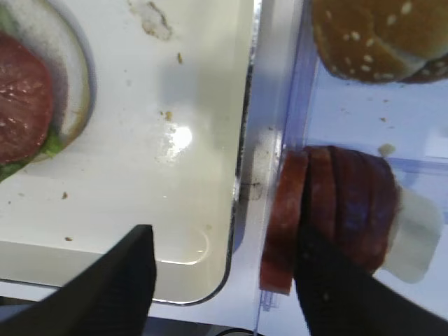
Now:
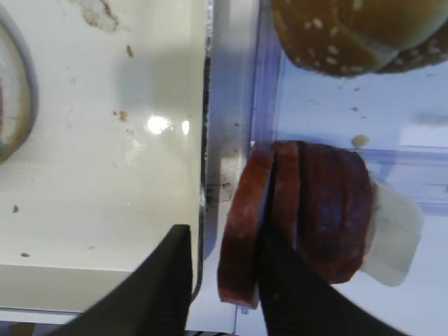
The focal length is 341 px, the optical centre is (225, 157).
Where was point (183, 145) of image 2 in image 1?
[220, 145]
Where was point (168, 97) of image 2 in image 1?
[210, 101]
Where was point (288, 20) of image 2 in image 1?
[328, 33]
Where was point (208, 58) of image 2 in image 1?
[251, 66]
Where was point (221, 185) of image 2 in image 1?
[252, 184]
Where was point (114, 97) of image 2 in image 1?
[162, 98]
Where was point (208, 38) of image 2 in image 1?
[253, 48]
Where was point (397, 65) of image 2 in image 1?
[424, 75]
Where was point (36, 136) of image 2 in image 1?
[90, 130]
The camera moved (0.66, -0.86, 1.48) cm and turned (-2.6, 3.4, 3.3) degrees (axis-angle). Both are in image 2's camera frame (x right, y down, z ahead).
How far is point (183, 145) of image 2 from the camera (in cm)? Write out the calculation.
In image 1: (220, 145)
Lens distortion: small
Corrected for the turn = (220, 145) rotated by (2.6, -3.4, -3.3) degrees = (199, 130)
Parallax in x = 199 - 183 = 16 px
Pixels from centre = 199 - 225 = -26 px
Depth = (focal length * move right - pixels from centre * move ahead) / parallax = (341 * 0.66 - (-26) * 1.48) / 16 = (225.06 - (-38.48)) / 16 = 263.54 / 16 = 16.5 cm
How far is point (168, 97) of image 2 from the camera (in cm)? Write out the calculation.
In image 1: (210, 101)
Lens distortion: small
Corrected for the turn = (210, 101) rotated by (2.6, -3.4, -3.3) degrees = (186, 86)
Parallax in x = 186 - 168 = 18 px
Pixels from centre = 186 - 225 = -39 px
Depth = (focal length * move right - pixels from centre * move ahead) / parallax = (341 * 0.66 - (-39) * 1.48) / 18 = (225.06 - (-57.72)) / 18 = 282.78 / 18 = 15.7 cm
